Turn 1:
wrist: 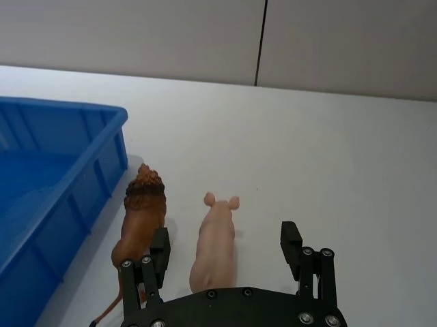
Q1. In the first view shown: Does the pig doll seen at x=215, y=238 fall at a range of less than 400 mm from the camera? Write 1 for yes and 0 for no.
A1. 1

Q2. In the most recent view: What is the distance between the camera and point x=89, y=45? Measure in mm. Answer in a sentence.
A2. Point x=89, y=45 appears at a camera distance of 514 mm.

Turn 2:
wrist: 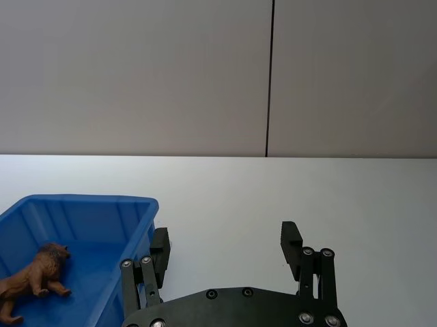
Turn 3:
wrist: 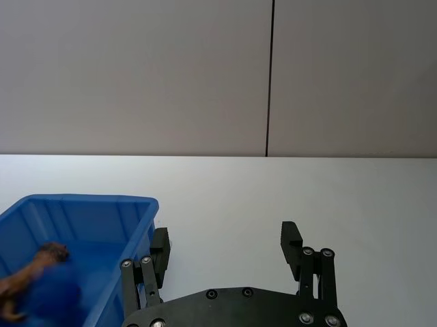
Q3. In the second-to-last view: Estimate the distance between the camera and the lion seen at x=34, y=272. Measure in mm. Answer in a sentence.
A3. The lion seen at x=34, y=272 sits 285 mm from the camera.

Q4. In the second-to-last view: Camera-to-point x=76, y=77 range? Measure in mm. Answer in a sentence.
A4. The camera is separated from point x=76, y=77 by 525 mm.

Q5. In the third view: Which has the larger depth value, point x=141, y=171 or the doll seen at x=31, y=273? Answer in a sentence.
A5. Between point x=141, y=171 and the doll seen at x=31, y=273, the more distant from the lens is point x=141, y=171.

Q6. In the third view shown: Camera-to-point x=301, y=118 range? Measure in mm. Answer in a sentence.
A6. Point x=301, y=118 lies at roughly 527 mm from the camera.

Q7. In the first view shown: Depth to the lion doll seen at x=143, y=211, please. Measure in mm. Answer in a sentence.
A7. The distance from the camera to the lion doll seen at x=143, y=211 is 207 mm.

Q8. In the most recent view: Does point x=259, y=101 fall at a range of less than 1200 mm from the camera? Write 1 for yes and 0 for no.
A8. 1

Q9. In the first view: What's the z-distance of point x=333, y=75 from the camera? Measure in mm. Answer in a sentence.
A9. The camera sees point x=333, y=75 at a depth of 503 mm.

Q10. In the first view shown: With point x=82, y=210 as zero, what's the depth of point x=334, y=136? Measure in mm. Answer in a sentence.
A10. Along the viewing axis, point x=334, y=136 lies beyond point x=82, y=210 by 161 mm.

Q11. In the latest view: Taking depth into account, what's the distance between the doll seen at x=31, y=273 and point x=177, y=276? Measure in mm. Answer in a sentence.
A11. The distance from the doll seen at x=31, y=273 to point x=177, y=276 is 155 mm.

